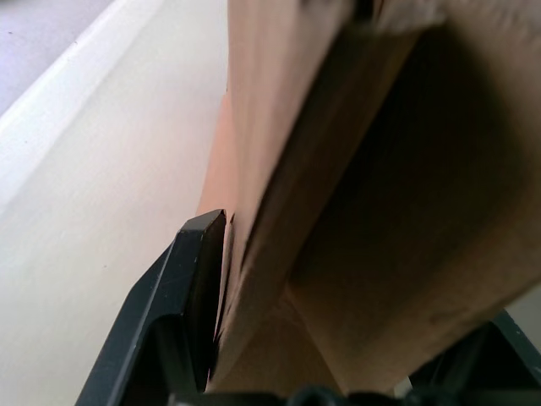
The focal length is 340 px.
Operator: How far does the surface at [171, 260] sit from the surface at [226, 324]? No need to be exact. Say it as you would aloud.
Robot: Seventeen millimetres.
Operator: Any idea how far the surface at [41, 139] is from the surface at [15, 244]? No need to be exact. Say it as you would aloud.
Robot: Eighty millimetres.
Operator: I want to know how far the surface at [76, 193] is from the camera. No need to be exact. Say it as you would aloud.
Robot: One hundred ninety-two millimetres.
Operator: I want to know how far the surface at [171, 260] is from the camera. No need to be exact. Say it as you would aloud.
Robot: Sixty-eight millimetres.
